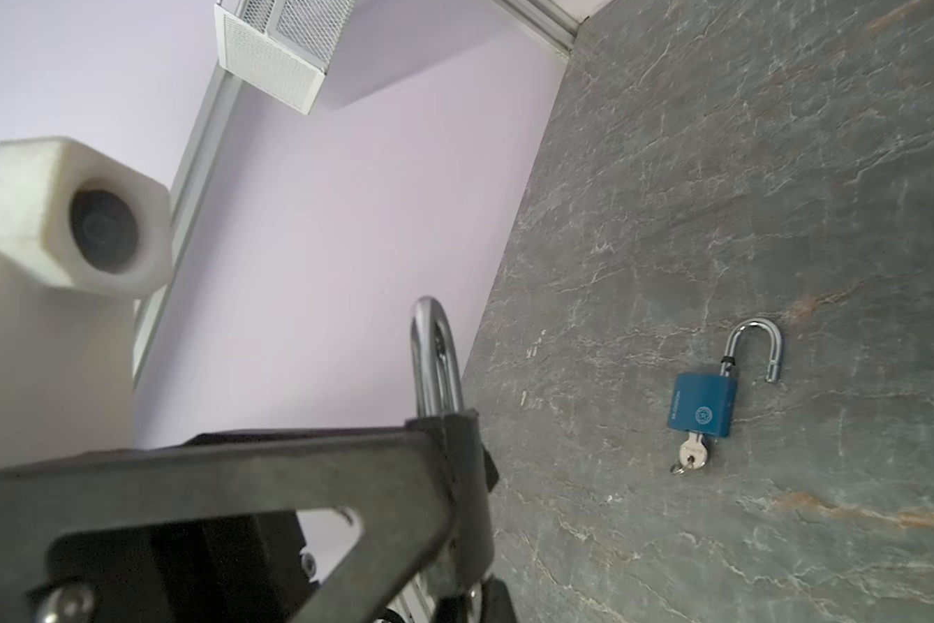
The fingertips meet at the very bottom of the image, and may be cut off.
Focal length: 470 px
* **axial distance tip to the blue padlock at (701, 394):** 18.5cm.
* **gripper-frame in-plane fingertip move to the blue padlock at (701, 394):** Right by 14.8cm, down by 7.4cm.
